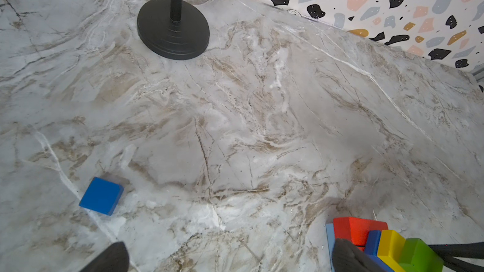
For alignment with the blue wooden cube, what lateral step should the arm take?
Left by 135 millimetres
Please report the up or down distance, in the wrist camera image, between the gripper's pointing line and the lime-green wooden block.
Down by 99 millimetres
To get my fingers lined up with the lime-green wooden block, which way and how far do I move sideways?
Right by 182 millimetres
